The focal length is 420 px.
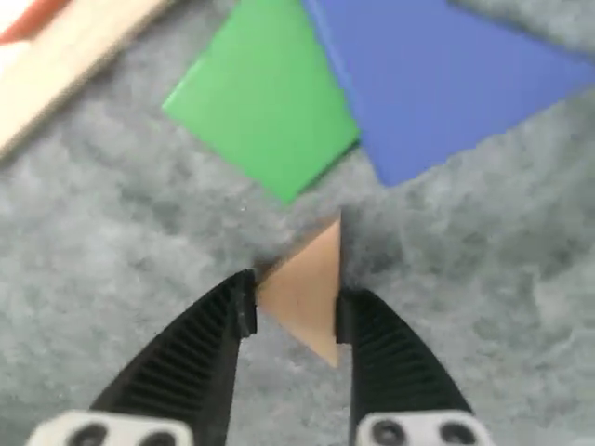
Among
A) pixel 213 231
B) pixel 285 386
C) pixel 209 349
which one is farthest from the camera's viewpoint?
pixel 285 386

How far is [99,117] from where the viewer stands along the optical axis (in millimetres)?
103

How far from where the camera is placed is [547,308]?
0.381 ft

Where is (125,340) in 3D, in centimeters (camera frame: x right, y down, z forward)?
(-5.5, 4.0, 13.8)

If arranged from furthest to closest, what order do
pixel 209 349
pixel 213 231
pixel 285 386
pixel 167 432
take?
pixel 285 386, pixel 213 231, pixel 209 349, pixel 167 432

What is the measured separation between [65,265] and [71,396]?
0.197 feet

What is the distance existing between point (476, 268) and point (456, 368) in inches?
1.50

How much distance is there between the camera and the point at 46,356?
0.479 ft

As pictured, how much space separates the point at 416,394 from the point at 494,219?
48mm

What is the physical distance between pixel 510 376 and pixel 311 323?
0.07 meters

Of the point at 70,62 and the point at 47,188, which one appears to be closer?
the point at 70,62

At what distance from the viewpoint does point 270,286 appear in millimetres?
112

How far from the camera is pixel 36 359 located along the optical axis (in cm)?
14.7

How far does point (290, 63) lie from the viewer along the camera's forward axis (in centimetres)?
8.6

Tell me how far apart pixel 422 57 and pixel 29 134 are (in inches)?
3.75

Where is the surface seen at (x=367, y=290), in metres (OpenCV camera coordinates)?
(0.021, 0.020, 0.117)

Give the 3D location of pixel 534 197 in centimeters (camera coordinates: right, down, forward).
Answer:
(5.7, -0.5, 10.1)

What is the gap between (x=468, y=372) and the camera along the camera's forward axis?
131 millimetres

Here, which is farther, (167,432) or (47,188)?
(47,188)

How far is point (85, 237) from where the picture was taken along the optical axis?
0.395ft

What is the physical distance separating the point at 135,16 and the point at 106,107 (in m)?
0.03

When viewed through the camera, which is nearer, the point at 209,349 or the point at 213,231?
the point at 209,349

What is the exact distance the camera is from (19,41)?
91 mm
